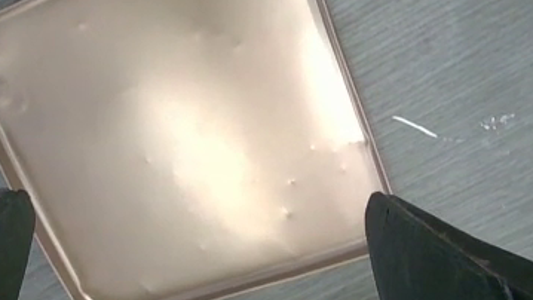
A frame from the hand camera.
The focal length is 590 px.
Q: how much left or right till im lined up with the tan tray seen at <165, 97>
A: left: 1.9 centimetres
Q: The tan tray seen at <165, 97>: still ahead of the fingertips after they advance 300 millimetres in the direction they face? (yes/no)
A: no
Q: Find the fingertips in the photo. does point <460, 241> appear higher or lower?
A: lower
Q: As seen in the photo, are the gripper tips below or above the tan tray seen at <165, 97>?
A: below
